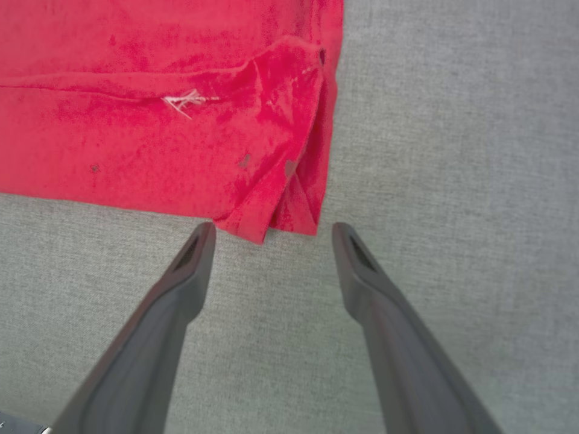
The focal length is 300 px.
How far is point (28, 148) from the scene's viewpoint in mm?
147

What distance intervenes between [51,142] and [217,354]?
0.143 meters

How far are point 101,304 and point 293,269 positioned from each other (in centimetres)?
10.4

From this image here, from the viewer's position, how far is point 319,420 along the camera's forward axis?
0.150 meters

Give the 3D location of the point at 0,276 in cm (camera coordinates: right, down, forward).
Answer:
(-16.3, 3.4, 15.2)

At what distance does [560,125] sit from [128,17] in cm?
23.2

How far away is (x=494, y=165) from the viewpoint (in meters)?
0.149

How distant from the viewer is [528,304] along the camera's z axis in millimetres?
148

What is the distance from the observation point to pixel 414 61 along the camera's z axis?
15.2 centimetres

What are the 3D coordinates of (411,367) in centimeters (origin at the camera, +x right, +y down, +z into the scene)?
(2.6, 3.2, 6.5)

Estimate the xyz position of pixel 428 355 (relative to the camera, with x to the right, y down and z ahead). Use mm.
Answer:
(30, 30, 66)

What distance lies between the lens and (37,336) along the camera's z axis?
0.501ft

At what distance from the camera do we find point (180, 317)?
0.242 ft

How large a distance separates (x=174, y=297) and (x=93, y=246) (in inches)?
4.16

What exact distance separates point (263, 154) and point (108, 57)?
0.103 metres

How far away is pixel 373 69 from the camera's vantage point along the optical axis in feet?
0.497

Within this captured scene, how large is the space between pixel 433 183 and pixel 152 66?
154 mm

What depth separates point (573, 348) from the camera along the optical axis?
0.149 metres
